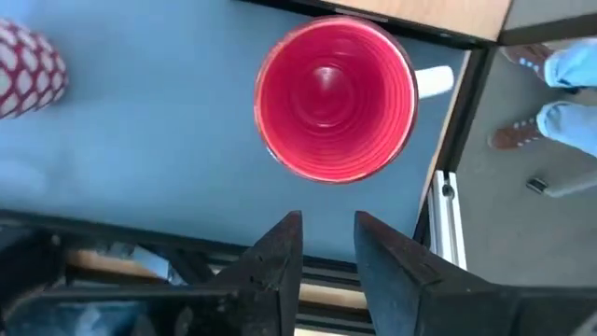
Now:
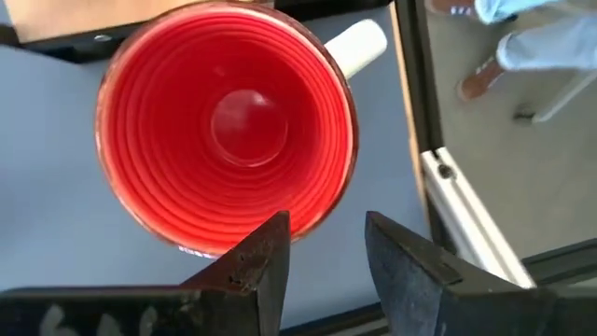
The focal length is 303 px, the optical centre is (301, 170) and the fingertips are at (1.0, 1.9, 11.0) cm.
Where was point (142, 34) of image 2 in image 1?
[318, 24]
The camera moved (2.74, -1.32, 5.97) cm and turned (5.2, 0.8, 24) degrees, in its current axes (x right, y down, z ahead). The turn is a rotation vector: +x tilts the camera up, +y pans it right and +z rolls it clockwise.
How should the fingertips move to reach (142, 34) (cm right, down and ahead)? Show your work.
Same point in image 1: (318, 24)
Lens distortion: small
With the camera's turn undone = (318, 24) rotated by (-5.2, -0.8, -24) degrees = (260, 62)
Disparity in x = 260 − 142 = 118 px
Pixels from centre = 260 − 301 = -41 px
Depth = (focal length × move right − pixels from centre × move ahead) / disparity = (303 × 2.74 − (-41) × 5.97) / 118 = (830.22 − (-244.77)) / 118 = 1074.99 / 118 = 9.1 cm
Right of the camera = (x − centre x) × depth / focal length = (142 − 301) × 9.1 / 303 = -4.8 cm
Down from the camera = (y − centre y) × depth / focal length = (34 − 170) × 9.1 / 303 = -4.1 cm
Offset = (right, down, depth) − fingertips = (-4.8, -4.1, 9.1) − (1.0, 1.9, 11.0) = (-5.8, -6.0, -1.9) cm
Between the fingers? no
